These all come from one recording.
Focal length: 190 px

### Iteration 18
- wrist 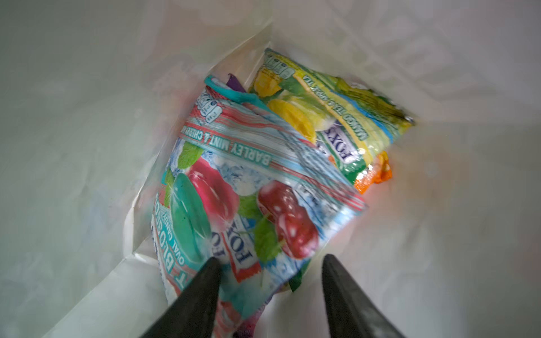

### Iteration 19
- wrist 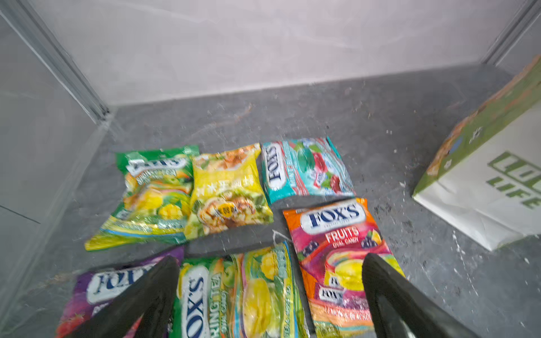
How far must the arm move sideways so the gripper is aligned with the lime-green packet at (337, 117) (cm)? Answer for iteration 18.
right: 4.6
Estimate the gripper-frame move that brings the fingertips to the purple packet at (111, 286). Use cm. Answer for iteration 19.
left: 18.9, down: 14.3, forward: 8.1
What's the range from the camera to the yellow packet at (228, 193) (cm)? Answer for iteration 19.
27.7
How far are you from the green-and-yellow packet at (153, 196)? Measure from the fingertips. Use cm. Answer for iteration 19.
25.9
